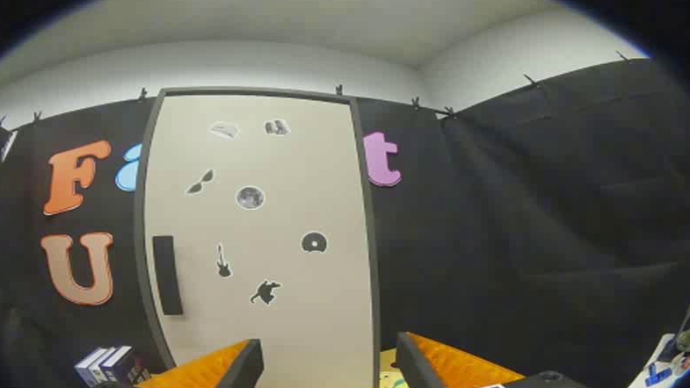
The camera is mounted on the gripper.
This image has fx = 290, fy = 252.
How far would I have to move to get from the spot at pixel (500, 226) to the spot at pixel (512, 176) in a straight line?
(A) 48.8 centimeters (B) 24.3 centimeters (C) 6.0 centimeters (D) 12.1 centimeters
(B) 24.3 centimeters
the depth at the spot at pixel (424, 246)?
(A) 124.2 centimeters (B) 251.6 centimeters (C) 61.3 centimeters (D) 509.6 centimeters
(A) 124.2 centimeters
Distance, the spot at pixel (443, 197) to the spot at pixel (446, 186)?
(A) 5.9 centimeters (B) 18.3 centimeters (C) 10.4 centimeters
(A) 5.9 centimeters
